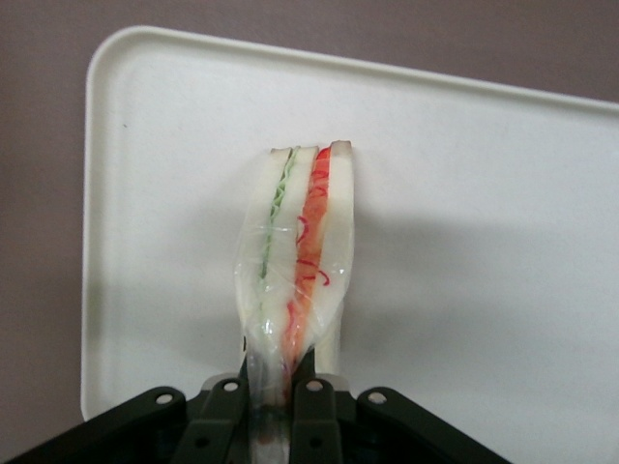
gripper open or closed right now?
closed on the wrapper

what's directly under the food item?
the white tray

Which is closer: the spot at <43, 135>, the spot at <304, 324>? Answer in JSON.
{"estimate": "spot at <304, 324>"}

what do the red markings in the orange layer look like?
thin, curly strands

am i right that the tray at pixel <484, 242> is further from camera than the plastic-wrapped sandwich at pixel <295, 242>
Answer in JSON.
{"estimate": true}

